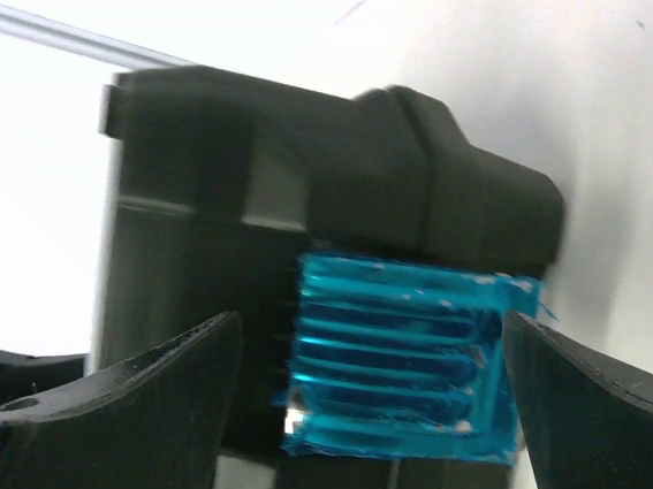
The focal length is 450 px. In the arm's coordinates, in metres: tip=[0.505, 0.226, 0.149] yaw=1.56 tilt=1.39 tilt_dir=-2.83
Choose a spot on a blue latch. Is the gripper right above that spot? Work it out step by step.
Blue latch: at (397, 360)
Going straight down, the gripper lands at: (435, 328)
Gap right in the picture ≈ -0.010 m
Gap up in the picture ≈ -0.012 m
Picture right, in the arm's axes = (cos(yaw), sin(yaw)) = (cos(1.56), sin(1.56)) = (0.011, 1.000)
Picture up, in the arm's axes = (-sin(yaw), cos(yaw)) = (-1.000, 0.011)
Move = gap right × picture right + gap up × picture up = -0.010 × (0.011, 1.000) + (-0.012) × (-1.000, 0.011) = (0.012, -0.010) m
Goal = tip + move = (0.505, 0.226) + (0.012, -0.010) = (0.517, 0.216) m
Distance to move = √(0.012² + (-0.010)²) = 0.016 m
Lined up (within 0.02 m)? 0.016 < 0.02, so yes
